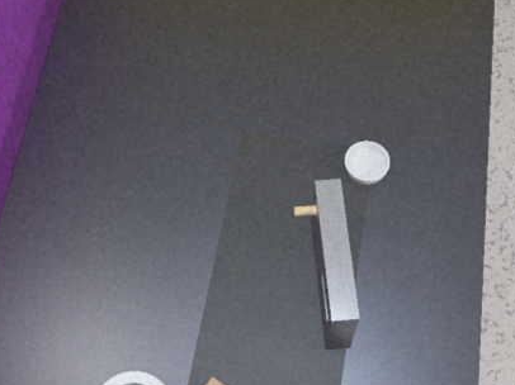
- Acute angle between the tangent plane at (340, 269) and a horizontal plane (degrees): 0°
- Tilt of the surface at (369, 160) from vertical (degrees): 90°
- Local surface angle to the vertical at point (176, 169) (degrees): 90°
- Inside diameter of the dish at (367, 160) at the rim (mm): 62 mm
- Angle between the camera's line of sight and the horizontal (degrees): 64°
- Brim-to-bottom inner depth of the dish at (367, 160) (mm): 13 mm
